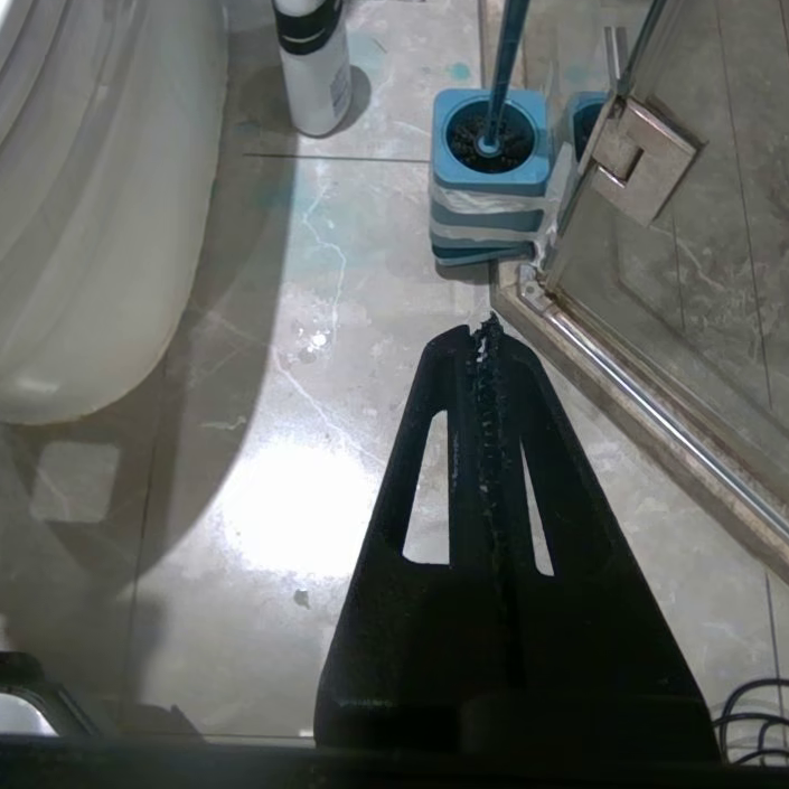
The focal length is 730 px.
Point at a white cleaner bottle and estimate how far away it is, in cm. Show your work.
Position in the image: (320, 46)
Edge pixels: (281, 61), (347, 53)
Size in the image = √((347 - 281)² + (61 - 53)²) = 66 px
Physical size ≈ 6.9 cm
Distance from the camera = focal length × physical size / size in the image = 730 × 6.9 / 66 = 76.3 cm
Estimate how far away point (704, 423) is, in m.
0.649
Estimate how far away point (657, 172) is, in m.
0.467
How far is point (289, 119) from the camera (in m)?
0.819
